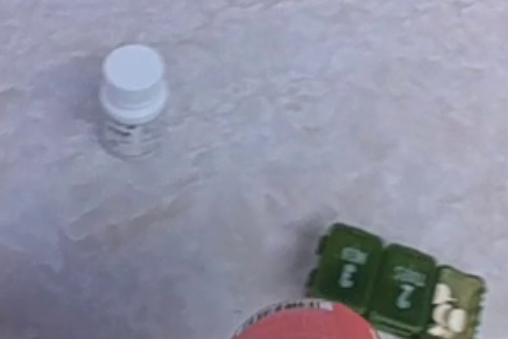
Seen from the camera, the small white bottle lies at a depth of 0.274 metres.
The real-world width of the small white bottle is close to 0.032 metres.
